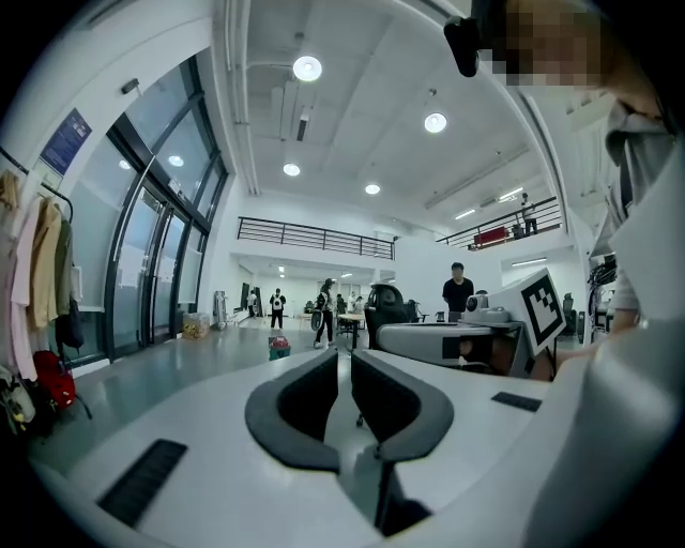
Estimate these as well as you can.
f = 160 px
Where along the depth axis is pixel column 321, row 223, counting from the camera (metres)? About 6.21 m.
What distance is the vacuum cleaner at column 278, row 348 from the camera at (metres)? About 2.17 m.
For the log: distance between the vacuum cleaner at column 278, row 348 and pixel column 321, row 223 (metres)? About 5.04 m.
Which of the two, pixel column 345, row 135 or pixel column 211, row 146, is further from the camera? Pixel column 345, row 135.
